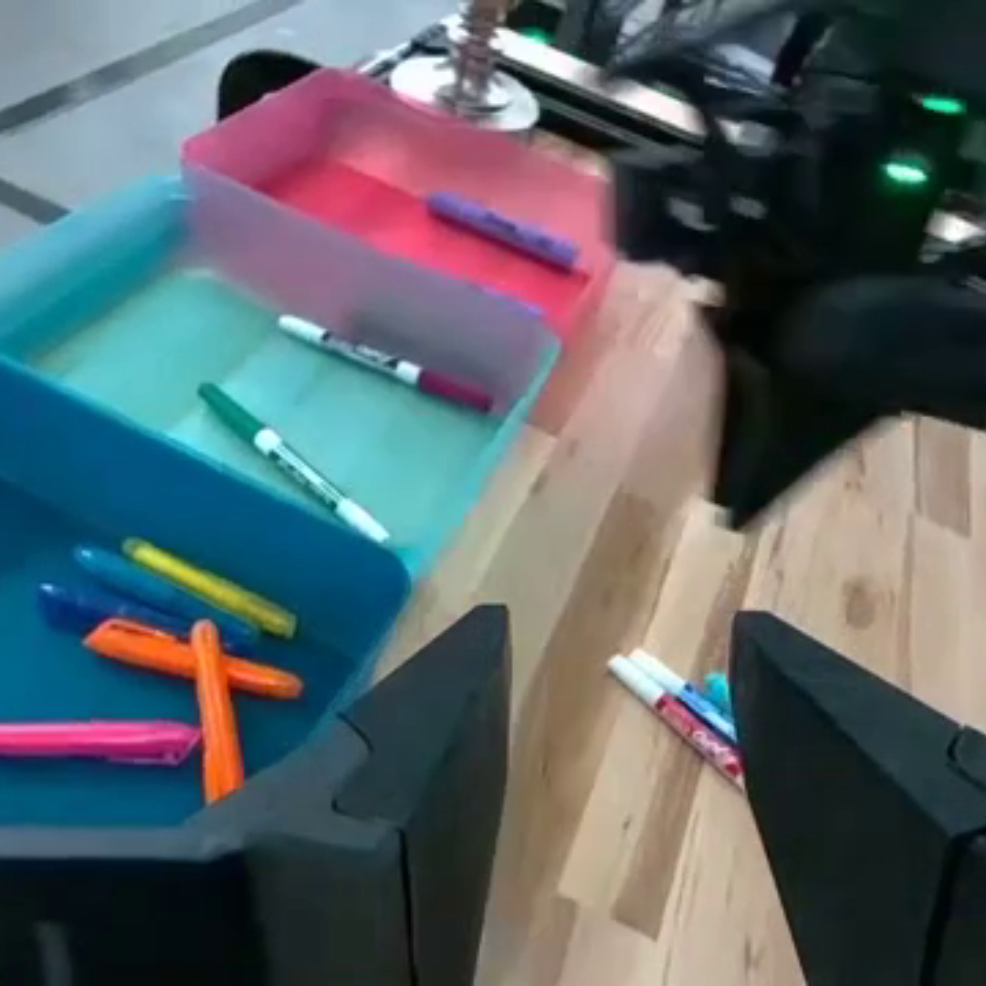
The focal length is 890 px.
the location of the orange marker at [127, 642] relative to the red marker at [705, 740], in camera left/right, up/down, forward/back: 0.244 metres to the left, 0.053 metres up and 0.048 metres back
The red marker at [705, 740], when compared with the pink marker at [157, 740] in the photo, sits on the right.
